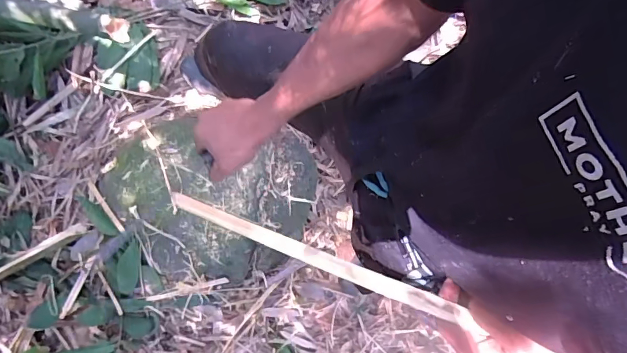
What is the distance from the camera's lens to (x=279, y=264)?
123.8cm

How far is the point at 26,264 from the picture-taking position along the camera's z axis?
1.104 metres

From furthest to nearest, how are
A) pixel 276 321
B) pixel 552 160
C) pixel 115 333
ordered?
pixel 276 321 > pixel 115 333 > pixel 552 160

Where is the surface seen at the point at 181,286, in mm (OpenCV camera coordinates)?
(-342, 286, 1093)

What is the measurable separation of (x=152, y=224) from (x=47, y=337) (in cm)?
51.6

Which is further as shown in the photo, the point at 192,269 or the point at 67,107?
the point at 67,107

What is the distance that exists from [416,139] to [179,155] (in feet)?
2.612

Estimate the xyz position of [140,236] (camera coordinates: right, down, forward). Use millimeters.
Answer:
(-432, 149, 1049)

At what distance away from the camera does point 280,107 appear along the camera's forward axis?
501 mm

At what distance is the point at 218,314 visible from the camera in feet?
3.905

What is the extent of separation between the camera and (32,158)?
1.168 metres

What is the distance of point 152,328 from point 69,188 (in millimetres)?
445

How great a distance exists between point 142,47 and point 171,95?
6.36 inches

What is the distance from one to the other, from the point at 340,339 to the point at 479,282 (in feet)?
3.678

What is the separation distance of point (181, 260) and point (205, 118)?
1.974 ft

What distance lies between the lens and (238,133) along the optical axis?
0.531m

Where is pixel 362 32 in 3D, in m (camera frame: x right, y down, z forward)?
(0.049, -0.144, 0.420)

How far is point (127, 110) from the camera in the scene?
1194 millimetres

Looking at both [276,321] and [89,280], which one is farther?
[276,321]

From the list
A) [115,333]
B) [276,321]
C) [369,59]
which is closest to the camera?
[369,59]

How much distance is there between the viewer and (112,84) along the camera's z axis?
3.906ft

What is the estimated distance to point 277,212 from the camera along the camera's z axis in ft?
3.590

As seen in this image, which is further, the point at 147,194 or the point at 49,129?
the point at 49,129
